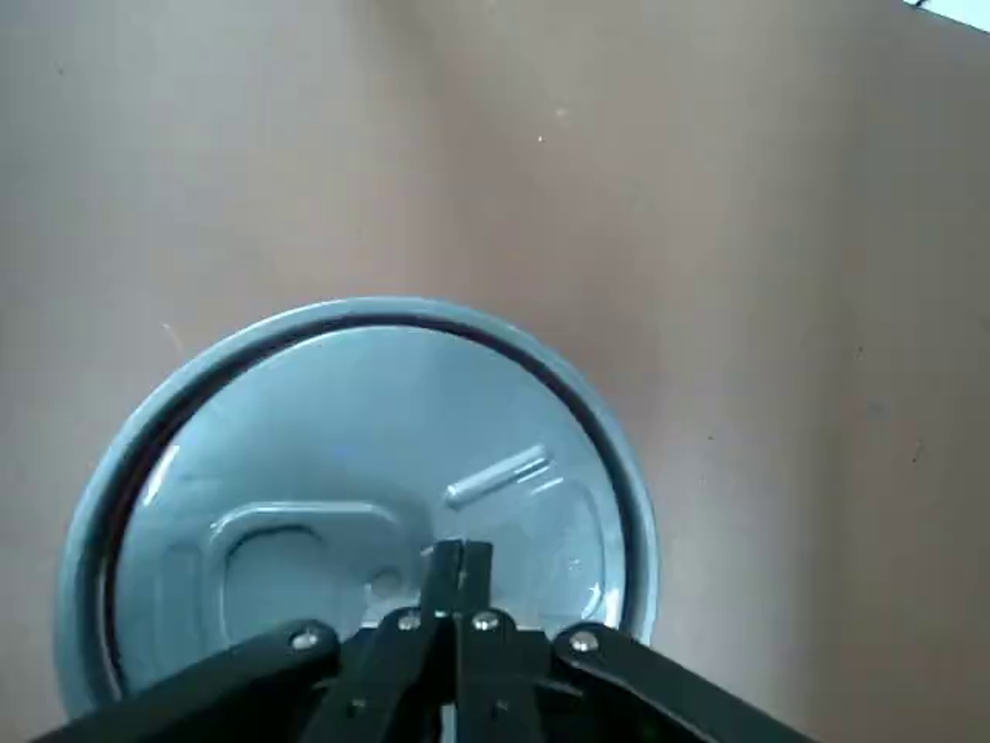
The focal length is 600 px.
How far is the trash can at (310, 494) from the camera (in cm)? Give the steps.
True span: about 14.9 cm
Endpoints: (71, 526), (629, 452)
Span in the image = sqrt((629 - 71)^2 + (526 - 452)^2) = 563 px
Depth = focal length * true span / span in the image = 600 * 14.9 / 563 = 15.9 cm
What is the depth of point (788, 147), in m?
0.467
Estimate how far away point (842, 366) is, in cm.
46.5
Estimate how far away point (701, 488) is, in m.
0.427
